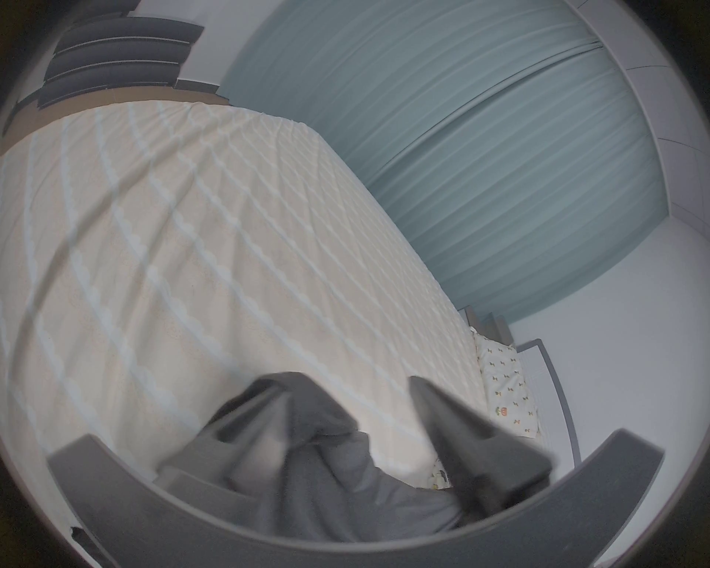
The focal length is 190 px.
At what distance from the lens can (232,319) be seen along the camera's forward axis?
0.692ft

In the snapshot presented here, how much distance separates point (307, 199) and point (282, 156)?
17.8 cm

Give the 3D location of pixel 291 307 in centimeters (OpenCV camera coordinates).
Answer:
(-9.7, 3.6, 28.7)

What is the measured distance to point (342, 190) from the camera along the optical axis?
2.251 ft

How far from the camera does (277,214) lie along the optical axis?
361mm

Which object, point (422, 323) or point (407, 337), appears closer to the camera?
point (407, 337)

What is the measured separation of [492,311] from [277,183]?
183.6 cm

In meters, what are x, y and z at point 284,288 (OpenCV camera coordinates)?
(-0.111, 0.007, 0.294)

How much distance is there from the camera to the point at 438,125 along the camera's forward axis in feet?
2.917

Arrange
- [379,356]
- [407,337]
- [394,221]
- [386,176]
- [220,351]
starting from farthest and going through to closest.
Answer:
[394,221] > [386,176] > [407,337] > [379,356] > [220,351]

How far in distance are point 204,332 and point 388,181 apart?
1292 mm

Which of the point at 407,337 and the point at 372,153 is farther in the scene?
the point at 372,153

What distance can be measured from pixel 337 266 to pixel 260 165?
1.022ft

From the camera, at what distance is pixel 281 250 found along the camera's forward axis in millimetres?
325

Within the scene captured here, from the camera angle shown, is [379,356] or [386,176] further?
[386,176]

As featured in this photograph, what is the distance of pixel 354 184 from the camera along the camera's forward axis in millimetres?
838

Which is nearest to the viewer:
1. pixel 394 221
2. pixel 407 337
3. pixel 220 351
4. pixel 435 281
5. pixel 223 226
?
pixel 220 351

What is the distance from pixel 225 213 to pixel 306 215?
201 mm

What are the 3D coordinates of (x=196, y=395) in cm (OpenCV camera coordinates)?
(-15.9, 11.3, 14.2)

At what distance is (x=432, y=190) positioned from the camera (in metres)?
1.111

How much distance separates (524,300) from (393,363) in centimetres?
158.9

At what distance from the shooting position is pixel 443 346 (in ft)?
2.255

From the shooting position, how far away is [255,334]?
22.5cm
